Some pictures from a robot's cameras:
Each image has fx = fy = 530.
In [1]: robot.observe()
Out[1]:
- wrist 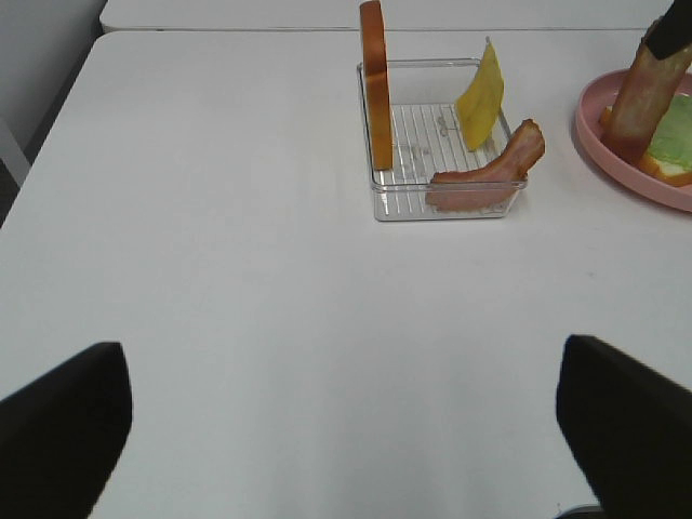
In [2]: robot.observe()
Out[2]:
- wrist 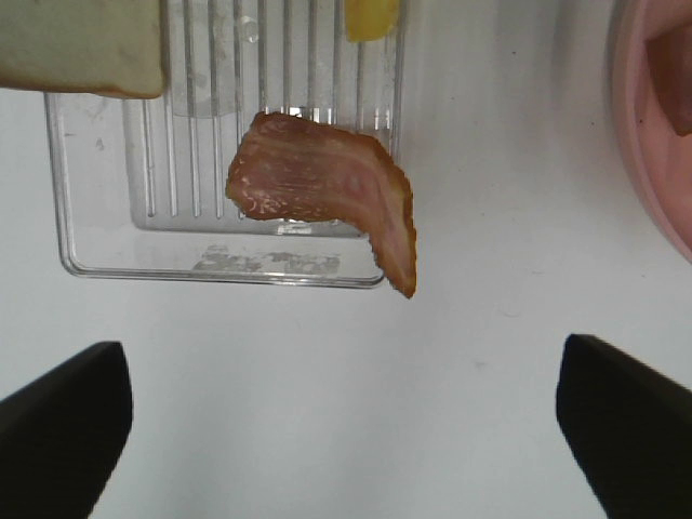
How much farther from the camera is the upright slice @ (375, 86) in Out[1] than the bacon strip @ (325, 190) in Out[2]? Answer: 0.209 m
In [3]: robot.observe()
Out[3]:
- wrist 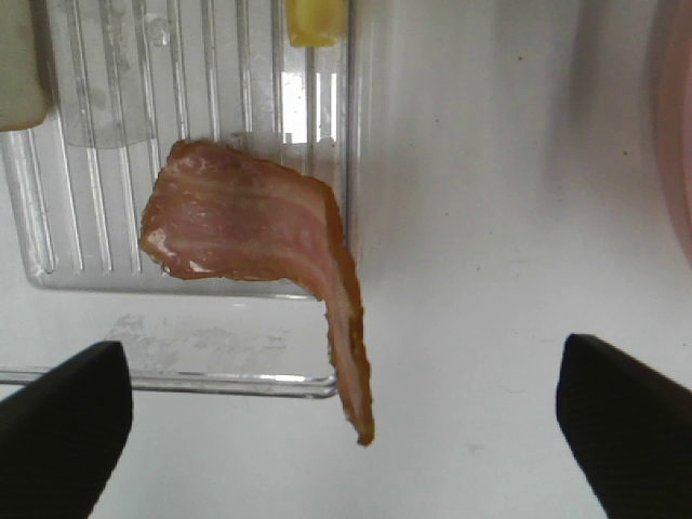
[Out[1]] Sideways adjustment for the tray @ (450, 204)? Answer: Right 0.099 m
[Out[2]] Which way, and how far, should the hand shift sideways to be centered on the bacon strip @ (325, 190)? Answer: Left 0.006 m
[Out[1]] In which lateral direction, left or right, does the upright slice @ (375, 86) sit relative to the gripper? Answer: Right
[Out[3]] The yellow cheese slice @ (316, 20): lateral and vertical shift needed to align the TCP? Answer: Left 0.007 m and up 0.076 m
